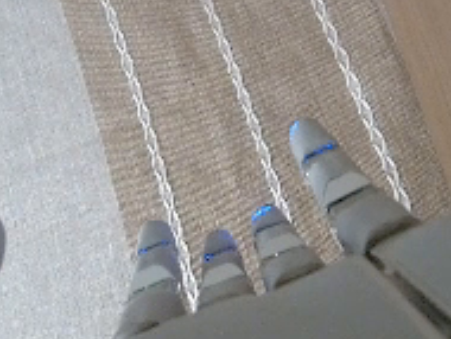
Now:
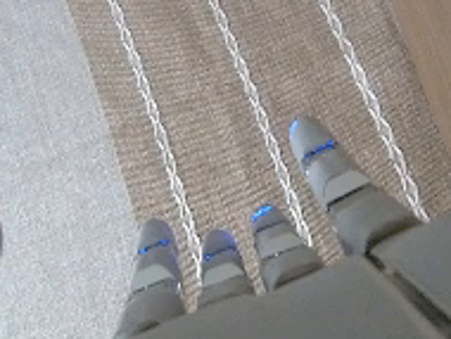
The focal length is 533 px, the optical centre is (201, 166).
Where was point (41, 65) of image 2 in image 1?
[33, 65]
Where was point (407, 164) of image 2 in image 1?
[399, 176]
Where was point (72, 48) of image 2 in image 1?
[64, 49]
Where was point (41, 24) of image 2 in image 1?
[34, 25]
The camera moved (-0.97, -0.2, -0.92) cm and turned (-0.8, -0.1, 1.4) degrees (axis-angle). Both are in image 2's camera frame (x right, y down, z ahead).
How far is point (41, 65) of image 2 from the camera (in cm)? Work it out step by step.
Match in image 1: (33, 65)
Lens distortion: small, but non-square pixels can throw off triangulation
Depth ≈ 63.3 cm
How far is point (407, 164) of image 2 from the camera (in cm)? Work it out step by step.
Match in image 1: (399, 176)
Lens distortion: small
With the camera's turn undone = (399, 176) rotated by (0.8, 0.1, -1.4) degrees = (400, 164)
Parallax in x = 400 - 407 = -7 px, too small to triangulate
Depth ≈ 51.2 cm
